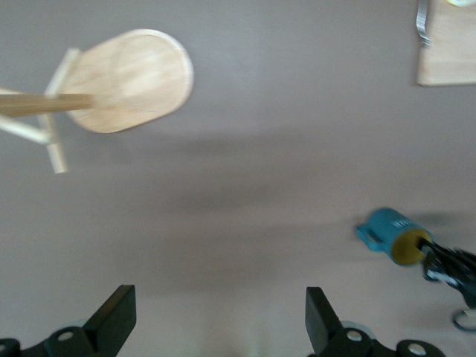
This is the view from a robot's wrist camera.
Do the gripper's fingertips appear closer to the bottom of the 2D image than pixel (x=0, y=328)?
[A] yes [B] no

B

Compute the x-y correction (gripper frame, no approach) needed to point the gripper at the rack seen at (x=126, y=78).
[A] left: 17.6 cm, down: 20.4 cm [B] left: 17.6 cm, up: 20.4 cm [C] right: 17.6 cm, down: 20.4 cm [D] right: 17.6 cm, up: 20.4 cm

B

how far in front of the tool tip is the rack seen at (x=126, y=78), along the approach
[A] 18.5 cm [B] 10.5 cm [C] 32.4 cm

C

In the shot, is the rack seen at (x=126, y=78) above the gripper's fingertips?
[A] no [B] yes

B

